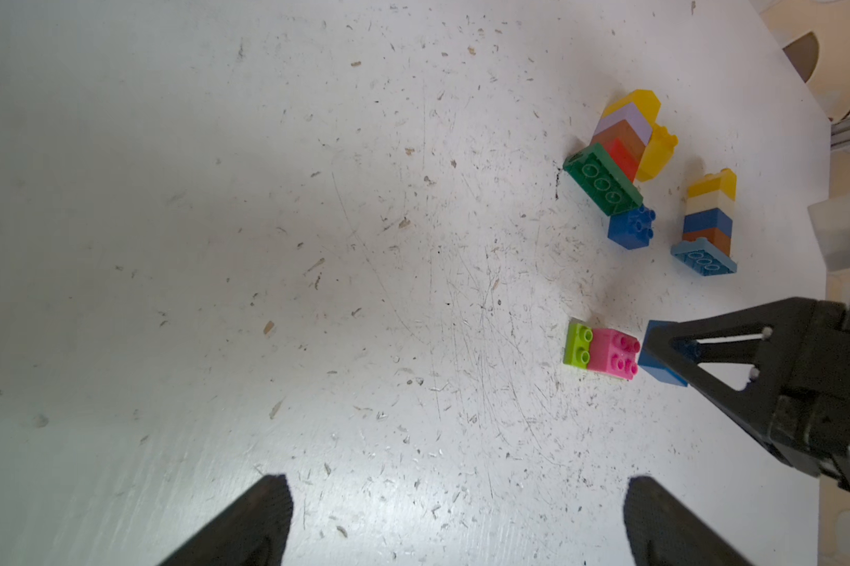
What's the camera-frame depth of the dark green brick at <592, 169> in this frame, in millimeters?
279 mm
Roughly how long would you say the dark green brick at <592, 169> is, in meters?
0.066 m
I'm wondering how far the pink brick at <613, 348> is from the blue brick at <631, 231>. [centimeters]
9.7 cm
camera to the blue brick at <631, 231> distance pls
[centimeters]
29.6 cm
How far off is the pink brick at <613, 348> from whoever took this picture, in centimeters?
27.2 cm
